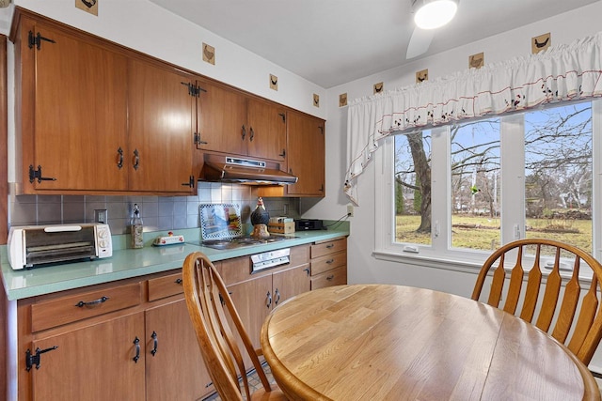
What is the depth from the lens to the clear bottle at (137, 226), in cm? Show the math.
Edge pixels: (136, 203), (137, 248)
Real size parallel to the image plane ≈ 31.4 cm
Size in pixels = √((137 - 136)² + (248 - 203)²) = 45 px
Focal length ≈ 280 px
Distance = focal length · real size / size in pixels = 280 · 31.4 / 45 = 195.4 cm
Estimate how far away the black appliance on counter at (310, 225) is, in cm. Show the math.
Edge pixels: (295, 225), (324, 224)
Real size parallel to the image plane ≈ 31.9 cm
Size in pixels = √((324 - 295)² + (225 - 224)²) = 29 px
Distance = focal length · real size / size in pixels = 280 · 31.9 / 29 = 308.0 cm
